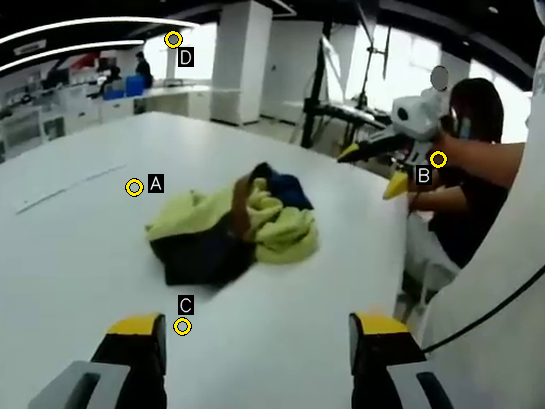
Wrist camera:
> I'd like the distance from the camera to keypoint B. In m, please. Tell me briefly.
Keypoint B sits about 0.322 meters away.
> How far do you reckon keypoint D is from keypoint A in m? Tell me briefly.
Roughly 6.401 meters in a straight line.
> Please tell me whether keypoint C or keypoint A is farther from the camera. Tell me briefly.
Keypoint A, it's more distant.
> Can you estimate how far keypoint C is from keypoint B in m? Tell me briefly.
Roughly 0.444 meters.
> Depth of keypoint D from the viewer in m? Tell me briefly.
I'd estimate 4.476 meters.
